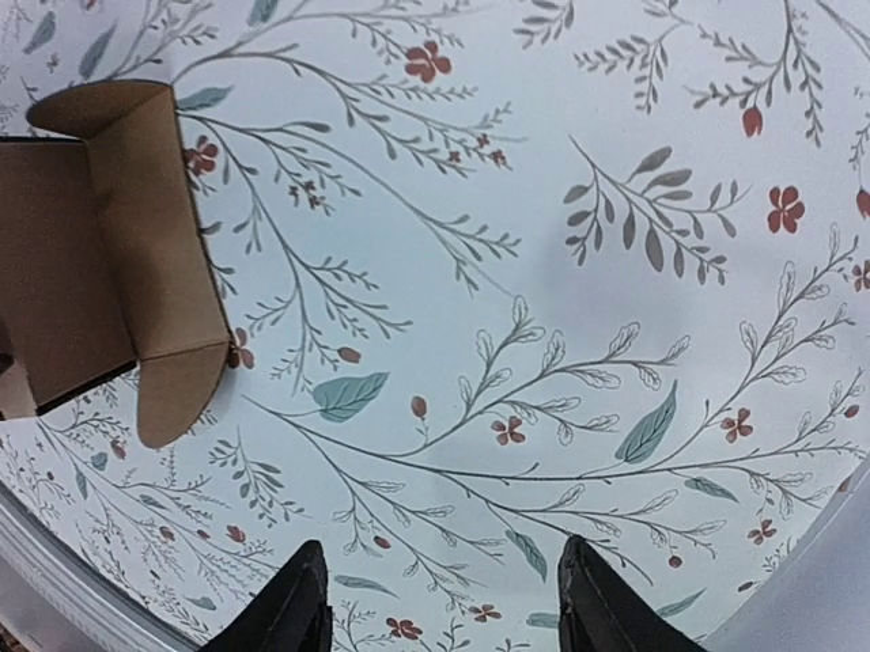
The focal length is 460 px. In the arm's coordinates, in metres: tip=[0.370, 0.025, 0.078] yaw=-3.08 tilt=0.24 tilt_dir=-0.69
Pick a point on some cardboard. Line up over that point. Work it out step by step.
Cardboard: pixel (106, 284)
Spot straight below the gripper: (476, 418)
Offset right in the image: about -0.161 m
Offset up in the image: about 0.051 m
Image right, in the arm's axes = (cos(yaw), sin(yaw)) = (cos(-3.08), sin(-3.08)) = (-0.998, -0.062)
Image up, in the arm's axes = (-sin(yaw), cos(yaw)) = (0.062, -0.998)
Move = offset right * image right + offset up * image up = -0.161 * (-0.998, -0.062) + 0.051 * (0.062, -0.998) = (0.164, -0.041) m
Goal = tip + move = (0.370, 0.025) + (0.164, -0.041) = (0.534, -0.016) m
Distance to move = sqrt(0.164^2 + (-0.041)^2) = 0.169 m
Already lined up (within 0.02 m)? 0.169 >= 0.02, so no
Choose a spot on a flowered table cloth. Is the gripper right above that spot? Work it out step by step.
Flowered table cloth: pixel (538, 251)
Spot straight below the gripper: (476, 418)
Offset right in the image: about 0.021 m
Offset up in the image: about 0.059 m
Image right, in the arm's axes = (cos(yaw), sin(yaw)) = (cos(-3.08), sin(-3.08)) = (-0.998, -0.062)
Image up, in the arm's axes = (-sin(yaw), cos(yaw)) = (0.062, -0.998)
Move = offset right * image right + offset up * image up = 0.021 * (-0.998, -0.062) + 0.059 * (0.062, -0.998) = (-0.017, -0.060) m
Goal = tip + move = (0.370, 0.025) + (-0.017, -0.060) = (0.353, -0.035) m
Distance to move = sqrt((-0.017)^2 + (-0.060)^2) = 0.062 m
Lined up (within 0.02 m)? 0.062 >= 0.02, so no
